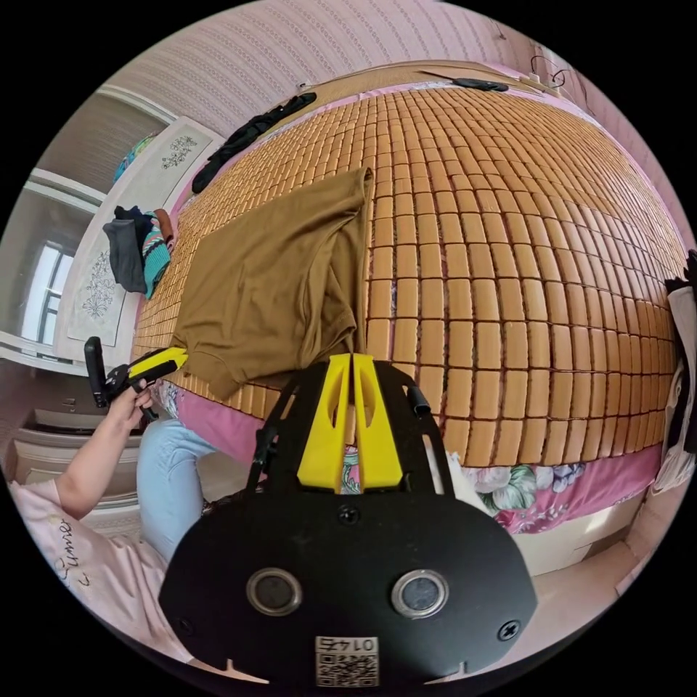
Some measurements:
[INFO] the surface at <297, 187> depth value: 28 cm.
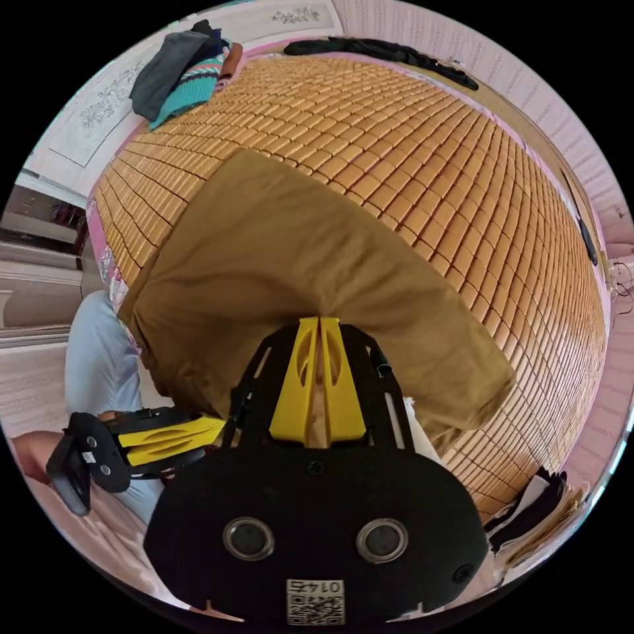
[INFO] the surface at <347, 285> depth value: 16 cm.
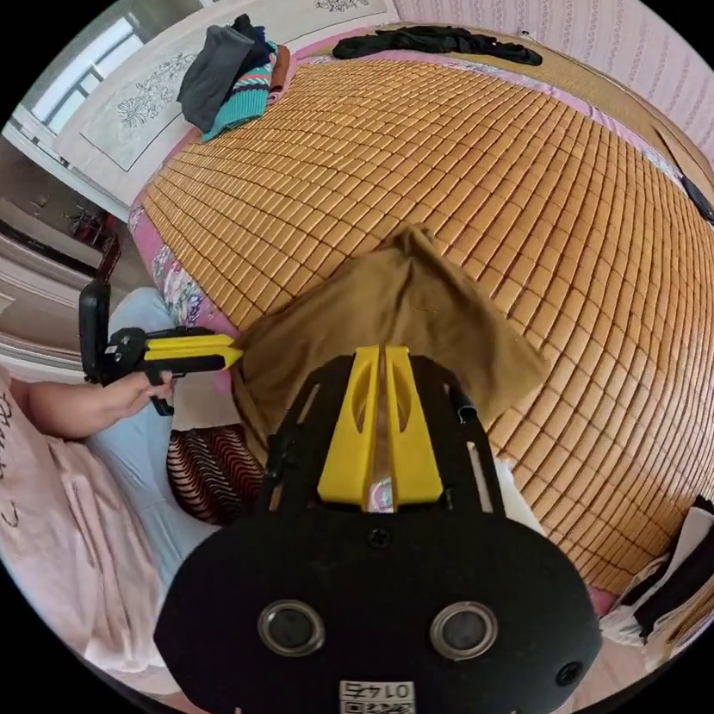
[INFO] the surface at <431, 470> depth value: 6 cm.
